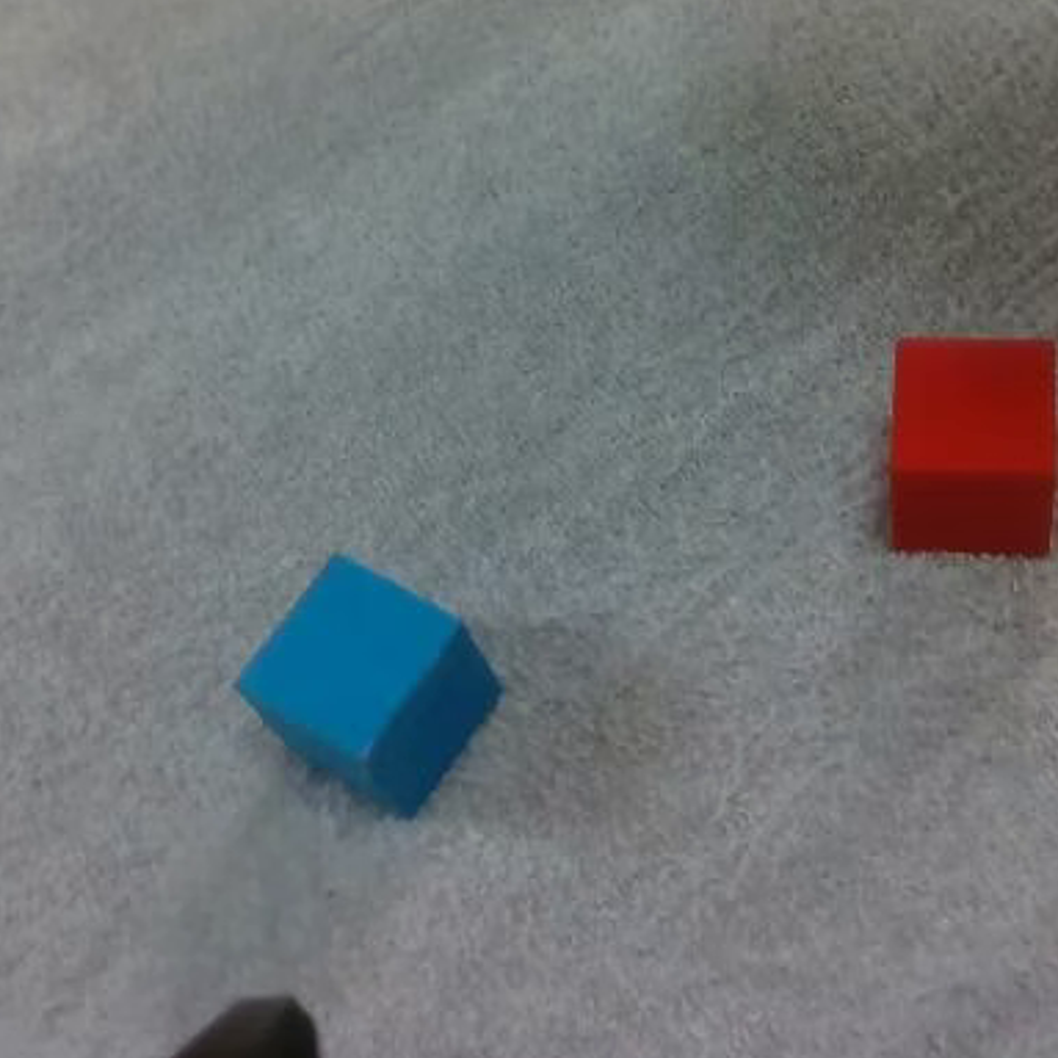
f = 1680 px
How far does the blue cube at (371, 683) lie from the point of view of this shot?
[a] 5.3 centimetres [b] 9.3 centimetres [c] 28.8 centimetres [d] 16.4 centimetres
[c]
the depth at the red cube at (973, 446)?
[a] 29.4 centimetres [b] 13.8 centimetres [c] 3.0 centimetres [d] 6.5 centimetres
[a]
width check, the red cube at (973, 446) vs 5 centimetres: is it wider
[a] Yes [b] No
[b]
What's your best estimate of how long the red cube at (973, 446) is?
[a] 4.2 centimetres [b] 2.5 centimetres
[a]
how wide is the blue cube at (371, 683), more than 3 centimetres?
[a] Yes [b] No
[a]
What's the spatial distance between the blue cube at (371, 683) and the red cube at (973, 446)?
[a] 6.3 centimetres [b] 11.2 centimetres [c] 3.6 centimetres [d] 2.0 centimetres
[b]
